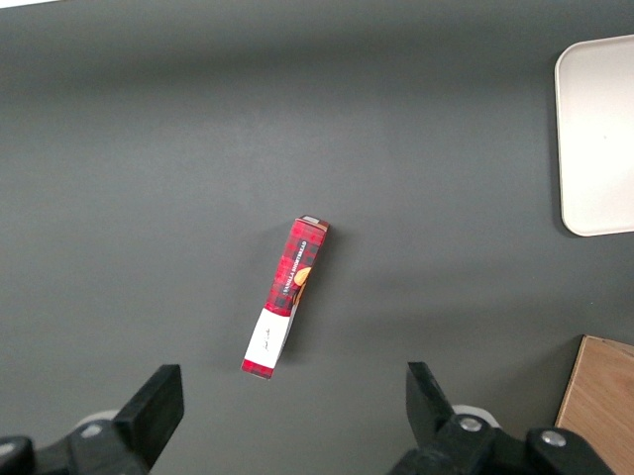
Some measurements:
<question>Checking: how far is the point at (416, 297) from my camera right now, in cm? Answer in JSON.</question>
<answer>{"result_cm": 56}</answer>
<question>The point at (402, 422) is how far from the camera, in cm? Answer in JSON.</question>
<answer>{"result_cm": 61}</answer>
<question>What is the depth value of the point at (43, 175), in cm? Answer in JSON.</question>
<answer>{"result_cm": 56}</answer>
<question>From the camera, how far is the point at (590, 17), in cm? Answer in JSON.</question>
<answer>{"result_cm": 51}</answer>
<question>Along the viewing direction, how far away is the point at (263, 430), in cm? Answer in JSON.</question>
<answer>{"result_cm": 60}</answer>
